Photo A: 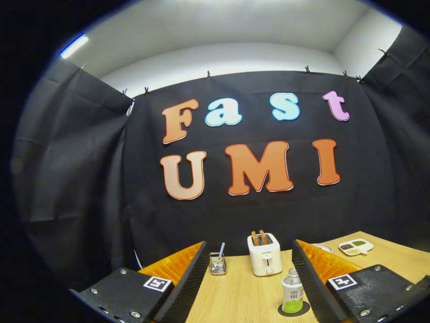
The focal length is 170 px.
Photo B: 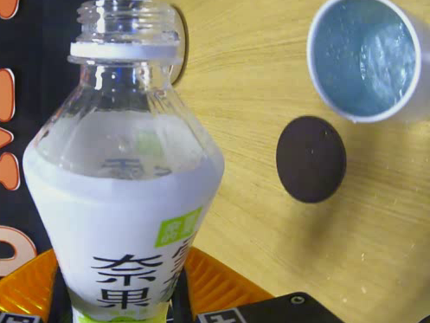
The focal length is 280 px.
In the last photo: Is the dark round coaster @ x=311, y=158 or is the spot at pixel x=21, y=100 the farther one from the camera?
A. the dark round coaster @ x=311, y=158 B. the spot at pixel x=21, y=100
B. the spot at pixel x=21, y=100
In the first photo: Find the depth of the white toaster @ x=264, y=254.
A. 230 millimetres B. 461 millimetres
B. 461 millimetres
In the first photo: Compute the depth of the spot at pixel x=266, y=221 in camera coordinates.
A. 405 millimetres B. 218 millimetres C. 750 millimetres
C. 750 millimetres
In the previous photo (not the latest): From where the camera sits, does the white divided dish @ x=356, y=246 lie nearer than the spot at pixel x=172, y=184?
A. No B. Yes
B. Yes
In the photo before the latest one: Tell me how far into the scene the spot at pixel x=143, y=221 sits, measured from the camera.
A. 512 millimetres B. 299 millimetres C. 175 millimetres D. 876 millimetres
D. 876 millimetres
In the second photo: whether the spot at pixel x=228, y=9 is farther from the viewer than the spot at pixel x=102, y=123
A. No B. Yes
B. Yes
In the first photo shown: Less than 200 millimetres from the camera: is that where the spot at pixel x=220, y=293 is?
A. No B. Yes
A. No
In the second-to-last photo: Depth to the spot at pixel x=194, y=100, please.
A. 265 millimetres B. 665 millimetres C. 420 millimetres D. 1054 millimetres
D. 1054 millimetres
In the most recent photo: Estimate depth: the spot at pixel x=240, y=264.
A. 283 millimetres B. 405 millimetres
B. 405 millimetres
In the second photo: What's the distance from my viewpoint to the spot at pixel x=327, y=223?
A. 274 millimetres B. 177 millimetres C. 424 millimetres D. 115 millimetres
A. 274 millimetres
